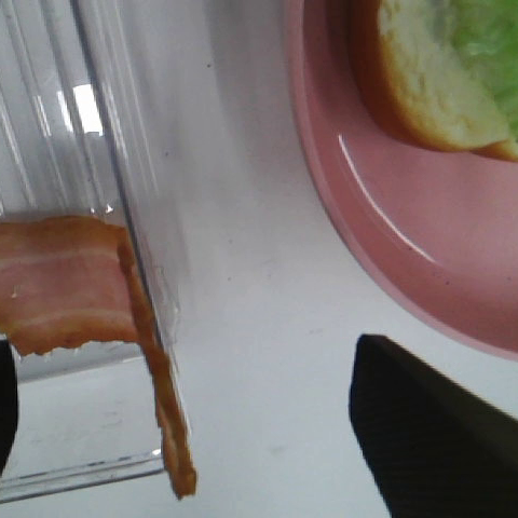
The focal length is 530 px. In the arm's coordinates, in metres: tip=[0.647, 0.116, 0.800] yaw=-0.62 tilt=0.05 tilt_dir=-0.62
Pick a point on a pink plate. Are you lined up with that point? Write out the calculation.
Pink plate: at (435, 223)
Going straight down, the gripper lands at: (182, 375)
Gap right in the image ≈ 0.088 m
Gap up in the image ≈ 0.014 m
Image right, in the arm's axes = (cos(yaw), sin(yaw)) = (cos(-0.62), sin(-0.62)) = (0.814, -0.581)
Image up, in the arm's axes = (-sin(yaw), cos(yaw)) = (0.581, 0.814)
Move = gap right × image right + gap up × image up = 0.088 × (0.814, -0.581) + 0.014 × (0.581, 0.814) = (0.080, -0.040) m
New position = tip + move = (0.647, 0.116) + (0.080, -0.040) = (0.727, 0.076) m
Distance to move = √(0.080² + (-0.040)²) = 0.089 m
Lined up (within 0.02 m)? 0.089 ≥ 0.02, so no
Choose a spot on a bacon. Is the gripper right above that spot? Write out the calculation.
Bacon: at (56, 283)
Going straight down, the gripper lands at: (182, 375)
Gap right in the image ≈ -0.039 m
Gap up in the image ≈ -0.008 m (as if seen from straight overhead; perspective puts the point's pixel above the landing spot)
Image right, in the arm's axes = (cos(yaw), sin(yaw)) = (cos(-0.62), sin(-0.62)) = (0.814, -0.581)
Image up, in the arm's axes = (-sin(yaw), cos(yaw)) = (0.581, 0.814)
Move = gap right × image right + gap up × image up = -0.039 × (0.814, -0.581) + (-0.008) × (0.581, 0.814) = (-0.036, 0.016) m
New position = tip + move = (0.647, 0.116) + (-0.036, 0.016) = (0.611, 0.132) m
Distance to move = √((-0.036)² + 0.016²) = 0.039 m
Lined up (within 0.02 m)? 0.039 ≥ 0.02, so no
